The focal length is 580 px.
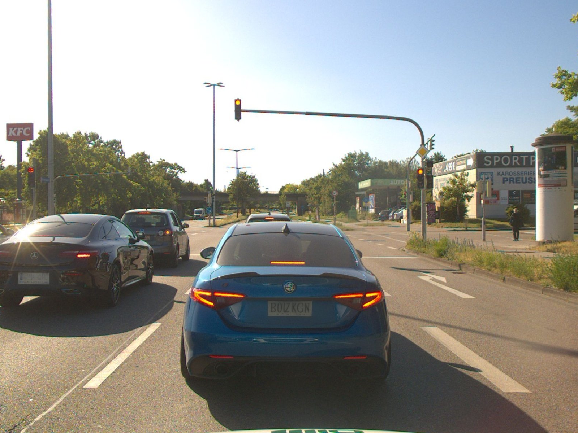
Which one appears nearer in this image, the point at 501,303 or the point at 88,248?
the point at 88,248

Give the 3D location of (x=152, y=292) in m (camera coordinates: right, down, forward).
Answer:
(-2.60, 1.39, 11.11)

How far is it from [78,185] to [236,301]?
2905 inches

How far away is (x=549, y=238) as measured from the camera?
74.3ft

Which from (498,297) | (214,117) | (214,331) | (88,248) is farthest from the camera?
(214,117)

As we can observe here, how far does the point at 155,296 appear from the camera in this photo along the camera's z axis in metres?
10.6

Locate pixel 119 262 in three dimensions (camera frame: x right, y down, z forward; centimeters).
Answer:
(-275, 71, 949)

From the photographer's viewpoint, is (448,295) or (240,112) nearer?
(448,295)

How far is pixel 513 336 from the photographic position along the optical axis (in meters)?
7.56

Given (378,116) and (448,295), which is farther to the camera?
(378,116)

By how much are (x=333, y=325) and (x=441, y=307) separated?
5919 mm

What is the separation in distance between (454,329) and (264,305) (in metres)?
4.29

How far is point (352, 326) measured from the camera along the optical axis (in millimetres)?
4606

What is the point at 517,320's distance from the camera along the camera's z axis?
8.71 metres

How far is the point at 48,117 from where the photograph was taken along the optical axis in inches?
996

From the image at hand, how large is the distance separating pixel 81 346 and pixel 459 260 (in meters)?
13.6

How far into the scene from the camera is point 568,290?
11.2m

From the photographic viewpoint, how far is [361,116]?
2475cm

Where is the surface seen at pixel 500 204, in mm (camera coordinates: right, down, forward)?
(20154, -1118, 55719)

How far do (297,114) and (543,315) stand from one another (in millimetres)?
16904

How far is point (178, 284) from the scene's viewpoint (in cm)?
1239

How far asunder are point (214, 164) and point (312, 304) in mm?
57614

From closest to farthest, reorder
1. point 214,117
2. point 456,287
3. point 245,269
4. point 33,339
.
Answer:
point 245,269 → point 33,339 → point 456,287 → point 214,117
